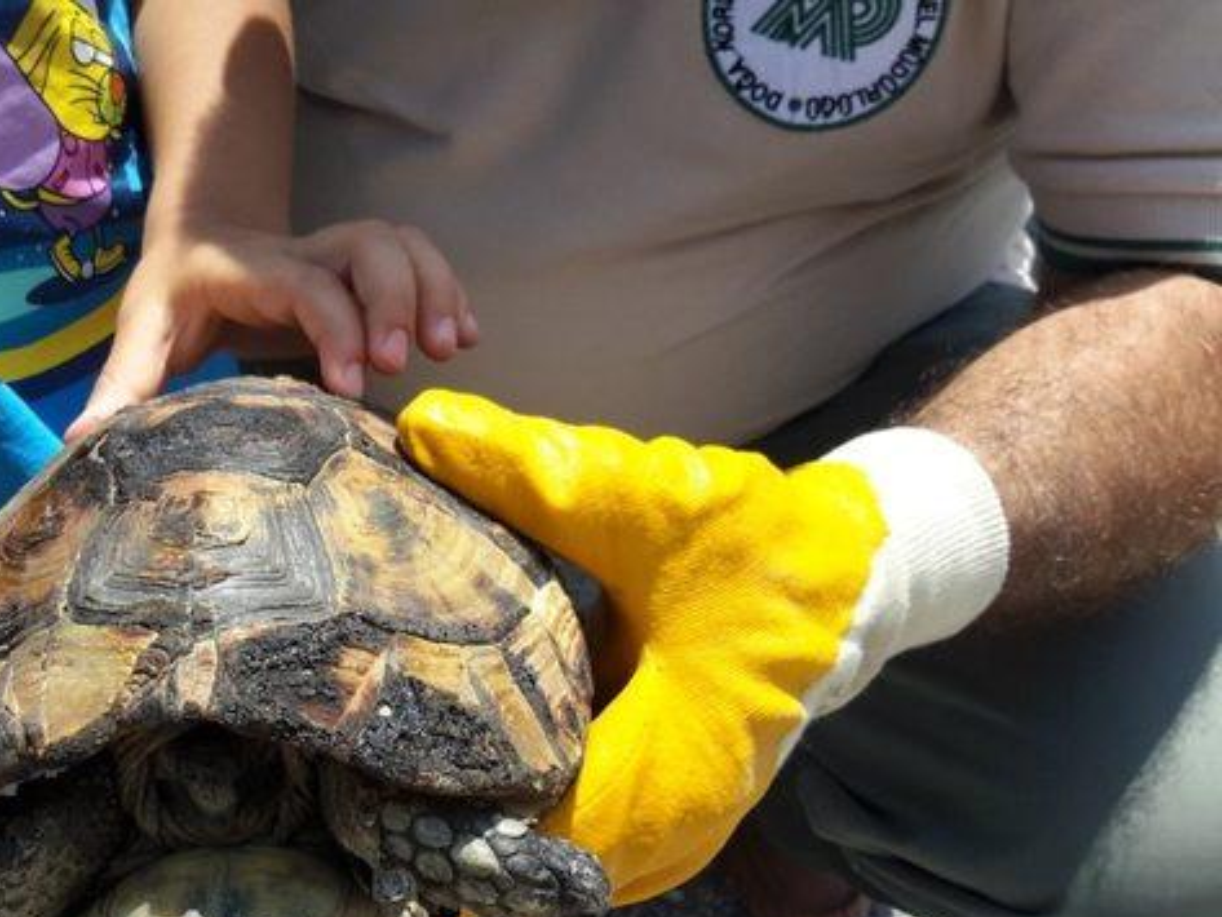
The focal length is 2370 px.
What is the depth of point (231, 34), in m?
0.791
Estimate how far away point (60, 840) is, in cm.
65.4
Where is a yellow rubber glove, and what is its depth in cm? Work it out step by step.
Position in the image: (722, 600)
Opposite edges: (427, 471), (1001, 585)
Apparent span = √((1001 - 427)² + (585 - 471)²) = 585 px
Actual span ≈ 16.3 cm
Distance from the camera = focal length · actual span / apparent span = 2370 · 16.3 / 585 = 66.0 cm
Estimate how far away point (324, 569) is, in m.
0.633
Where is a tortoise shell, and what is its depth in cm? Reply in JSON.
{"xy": [244, 613], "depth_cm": 62.1}
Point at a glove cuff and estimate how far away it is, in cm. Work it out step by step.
Position in the image: (921, 551)
Opposite edges: (838, 706), (952, 440)
Apparent span = √((952 - 838)² + (706 - 440)²) = 289 px
Actual span ≈ 8.2 cm
Distance from the camera = focal length · actual span / apparent span = 2370 · 8.2 / 289 = 67.2 cm
